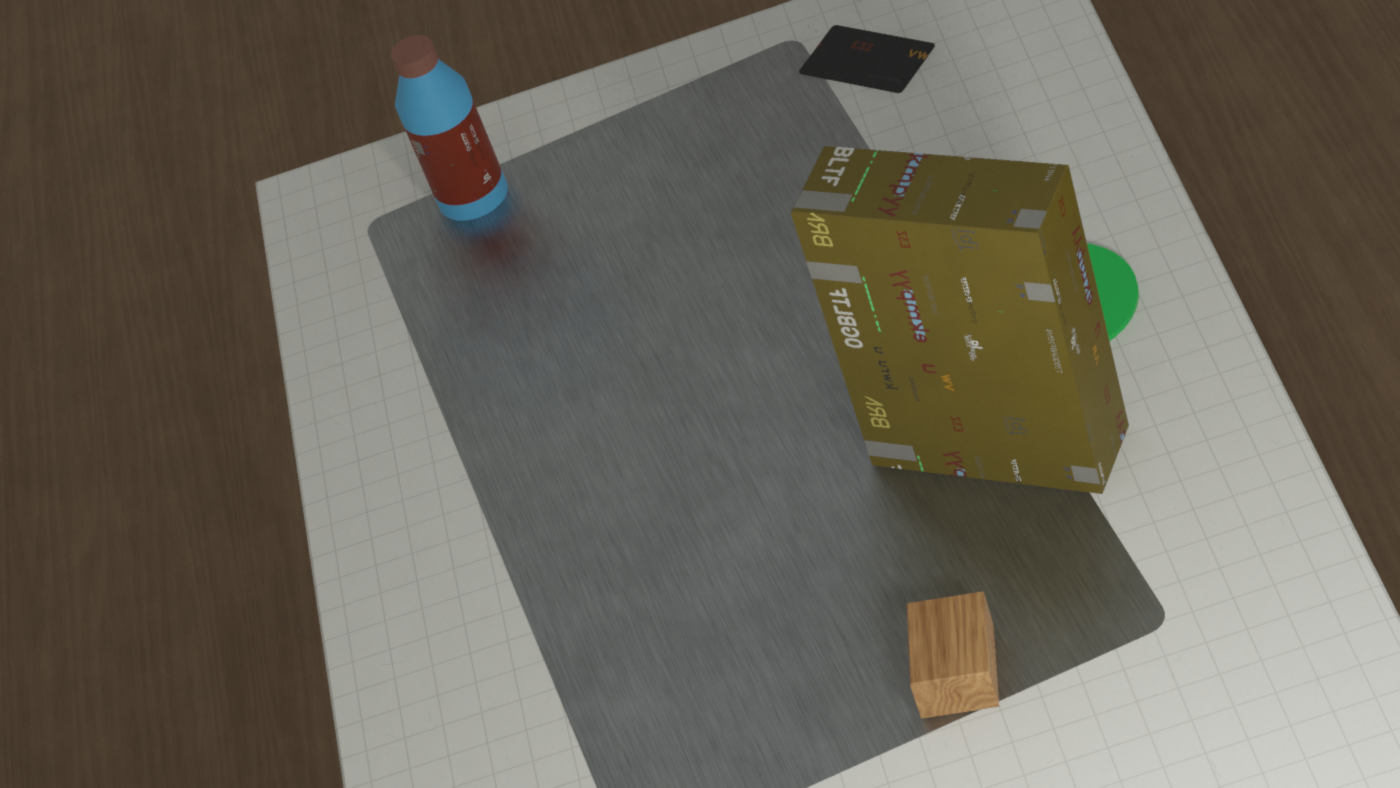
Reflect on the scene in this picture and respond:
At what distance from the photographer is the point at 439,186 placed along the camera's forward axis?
2.15 m

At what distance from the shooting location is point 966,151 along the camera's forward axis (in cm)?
208.0

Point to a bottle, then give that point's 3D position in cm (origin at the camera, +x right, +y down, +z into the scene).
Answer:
(446, 132), at (-17.5, -18.1, 210.7)

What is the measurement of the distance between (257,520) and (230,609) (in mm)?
110

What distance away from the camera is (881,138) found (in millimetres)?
2112

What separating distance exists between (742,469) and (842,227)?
241mm

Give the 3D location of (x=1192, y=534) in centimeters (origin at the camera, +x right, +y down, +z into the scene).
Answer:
(29.0, 8.3, 179.8)

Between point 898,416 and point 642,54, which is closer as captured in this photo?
point 898,416

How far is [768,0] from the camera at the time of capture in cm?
328.0

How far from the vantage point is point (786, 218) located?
2.08 metres

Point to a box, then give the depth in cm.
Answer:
(964, 315), 175.9 cm

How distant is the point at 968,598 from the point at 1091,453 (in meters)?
0.12

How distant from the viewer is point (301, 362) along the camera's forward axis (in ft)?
6.91

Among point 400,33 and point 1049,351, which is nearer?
point 1049,351

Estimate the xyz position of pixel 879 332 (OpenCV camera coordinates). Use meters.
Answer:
(0.106, -0.036, 1.800)

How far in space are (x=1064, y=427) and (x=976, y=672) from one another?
16.8cm

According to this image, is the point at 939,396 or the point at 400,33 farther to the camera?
the point at 400,33

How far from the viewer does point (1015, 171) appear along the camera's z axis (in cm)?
172.3

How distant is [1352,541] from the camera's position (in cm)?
176.4
